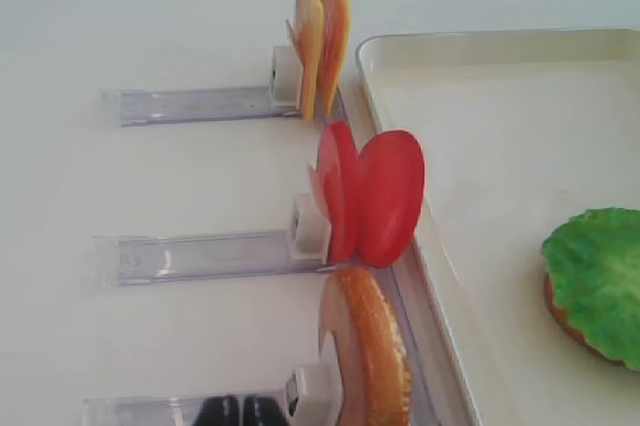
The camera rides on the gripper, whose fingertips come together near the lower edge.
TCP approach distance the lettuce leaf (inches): 9.8
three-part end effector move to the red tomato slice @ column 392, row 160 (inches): right by 3.4, up by 0.2, forward by 9.4
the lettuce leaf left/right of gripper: right
